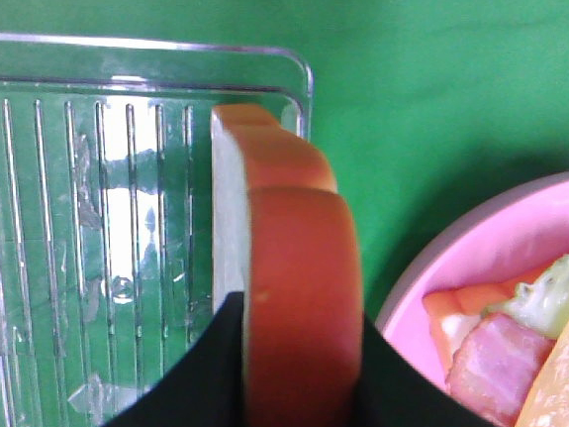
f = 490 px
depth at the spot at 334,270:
7.7 centimetres
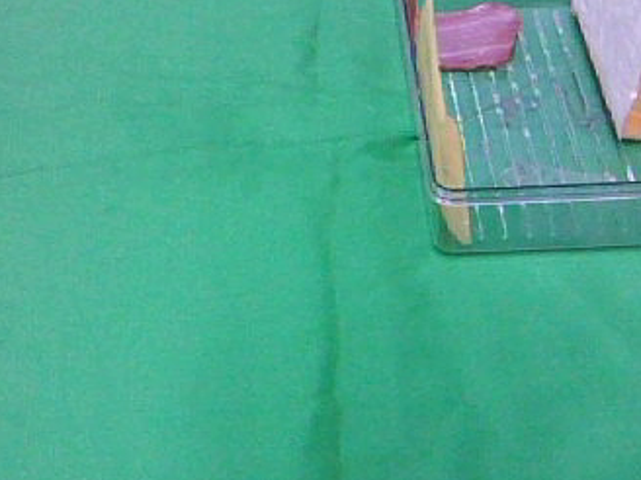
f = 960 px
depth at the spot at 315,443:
38.6 centimetres
